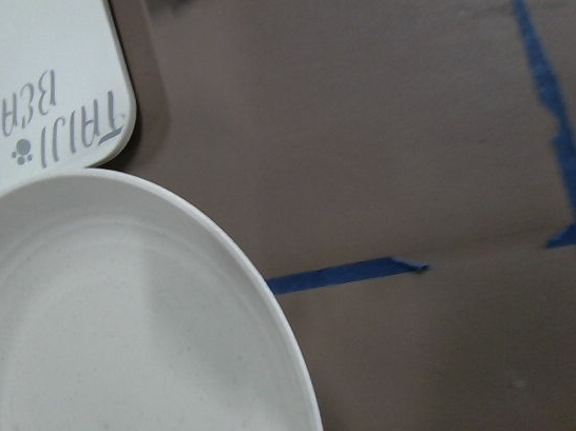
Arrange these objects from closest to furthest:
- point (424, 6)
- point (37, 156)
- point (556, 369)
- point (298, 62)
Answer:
point (556, 369), point (424, 6), point (298, 62), point (37, 156)

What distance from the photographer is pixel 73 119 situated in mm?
332

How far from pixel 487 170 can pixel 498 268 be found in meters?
0.048

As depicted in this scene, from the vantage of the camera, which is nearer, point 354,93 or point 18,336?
point 18,336

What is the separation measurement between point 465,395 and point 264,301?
0.137 m

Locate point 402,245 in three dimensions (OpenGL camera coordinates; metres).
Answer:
(0.059, -0.015, -0.253)

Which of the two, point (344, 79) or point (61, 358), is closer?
point (61, 358)

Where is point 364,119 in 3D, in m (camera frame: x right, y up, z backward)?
(0.041, 0.051, -0.261)

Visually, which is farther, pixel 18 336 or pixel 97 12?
pixel 97 12

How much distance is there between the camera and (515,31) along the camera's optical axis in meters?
0.236

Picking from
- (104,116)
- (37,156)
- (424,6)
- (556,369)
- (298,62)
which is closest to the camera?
(556,369)

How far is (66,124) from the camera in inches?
13.14

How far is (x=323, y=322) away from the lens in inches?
10.54

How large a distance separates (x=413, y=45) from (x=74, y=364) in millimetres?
219

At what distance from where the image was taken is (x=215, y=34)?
11.61 inches

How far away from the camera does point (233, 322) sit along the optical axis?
0.565ft

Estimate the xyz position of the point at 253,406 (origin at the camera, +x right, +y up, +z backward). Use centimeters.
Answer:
(-1.2, -6.6, -16.9)

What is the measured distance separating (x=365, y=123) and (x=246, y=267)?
0.129 m

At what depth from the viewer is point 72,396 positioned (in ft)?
0.645

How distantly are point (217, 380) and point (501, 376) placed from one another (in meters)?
0.142

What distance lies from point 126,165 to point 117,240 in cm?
14.4

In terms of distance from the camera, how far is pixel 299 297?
0.896 feet

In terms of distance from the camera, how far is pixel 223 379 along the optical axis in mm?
174
